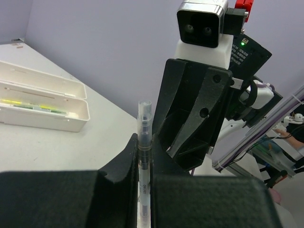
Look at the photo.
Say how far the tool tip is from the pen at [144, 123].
0.034m

